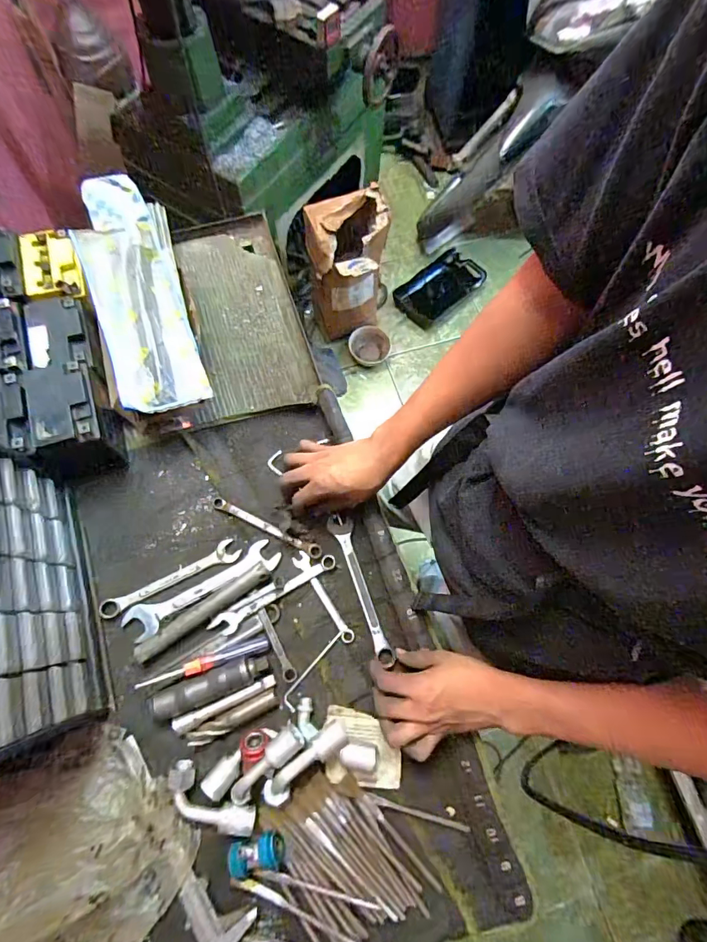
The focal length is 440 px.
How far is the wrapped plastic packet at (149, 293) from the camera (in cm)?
59.8
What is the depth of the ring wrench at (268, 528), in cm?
58.8
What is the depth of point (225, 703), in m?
0.502
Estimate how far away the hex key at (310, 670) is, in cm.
53.9
